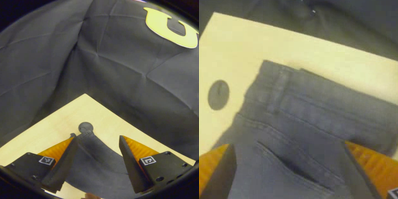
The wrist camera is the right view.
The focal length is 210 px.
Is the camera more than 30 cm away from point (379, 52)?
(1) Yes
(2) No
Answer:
1
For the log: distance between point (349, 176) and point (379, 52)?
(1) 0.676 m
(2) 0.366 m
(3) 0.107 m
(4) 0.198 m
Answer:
1
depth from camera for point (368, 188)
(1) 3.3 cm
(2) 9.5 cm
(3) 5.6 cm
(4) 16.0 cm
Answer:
2
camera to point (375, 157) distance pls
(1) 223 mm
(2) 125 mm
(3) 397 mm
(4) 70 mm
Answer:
2
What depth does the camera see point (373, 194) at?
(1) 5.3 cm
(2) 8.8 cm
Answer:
2
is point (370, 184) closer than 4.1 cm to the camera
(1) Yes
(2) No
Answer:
2
